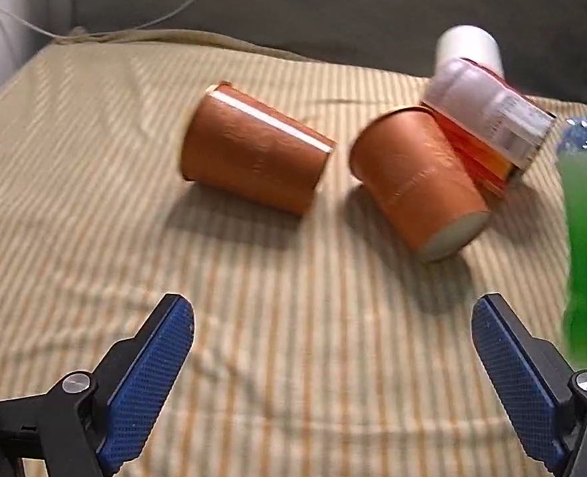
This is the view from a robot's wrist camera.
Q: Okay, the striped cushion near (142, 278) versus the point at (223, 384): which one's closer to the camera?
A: the point at (223, 384)
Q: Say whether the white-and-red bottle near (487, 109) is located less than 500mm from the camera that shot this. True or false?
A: true
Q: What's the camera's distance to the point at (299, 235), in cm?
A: approx. 26.0cm
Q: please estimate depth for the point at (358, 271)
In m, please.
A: approx. 0.245m
